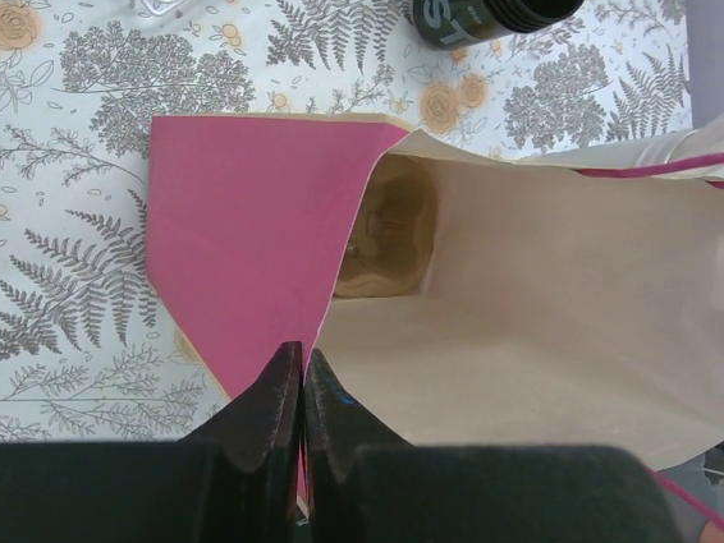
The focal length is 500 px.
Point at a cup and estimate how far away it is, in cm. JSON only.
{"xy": [453, 15], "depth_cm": 37.5}
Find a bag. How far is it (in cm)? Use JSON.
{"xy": [555, 313], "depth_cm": 29.5}
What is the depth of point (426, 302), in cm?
37.9
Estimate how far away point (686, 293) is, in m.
0.232
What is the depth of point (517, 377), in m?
0.266
